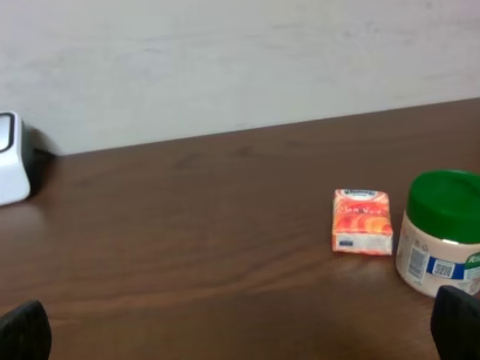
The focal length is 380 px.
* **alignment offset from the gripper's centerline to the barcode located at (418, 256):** 0.143 meters right, 0.098 meters down
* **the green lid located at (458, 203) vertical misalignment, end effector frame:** 0.050 meters down
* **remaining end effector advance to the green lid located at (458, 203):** 0.170 meters
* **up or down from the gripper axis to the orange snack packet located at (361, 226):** down
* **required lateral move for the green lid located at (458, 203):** right
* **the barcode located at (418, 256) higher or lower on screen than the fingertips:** higher
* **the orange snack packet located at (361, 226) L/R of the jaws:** right
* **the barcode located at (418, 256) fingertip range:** 0.245 meters
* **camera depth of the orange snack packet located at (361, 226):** 0.340 meters
